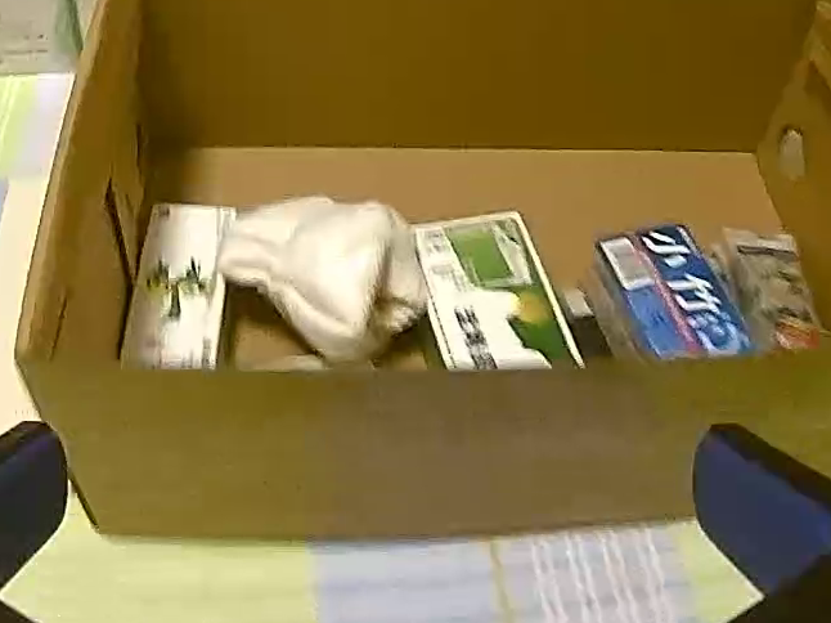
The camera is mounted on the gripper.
Determine which object is narrower in real life: the cardboard box @ (625, 86) or the white cloth @ (332, 267). -> The white cloth.
To reach the cardboard box @ (625, 86), which way would the white cloth @ (332, 267) need to slide across the image, right or left? -> Right.
If the robot picked up the cardboard box @ (625, 86) and carried it over to the white cloth @ (332, 267), would it move up or down in the image? -> Down.
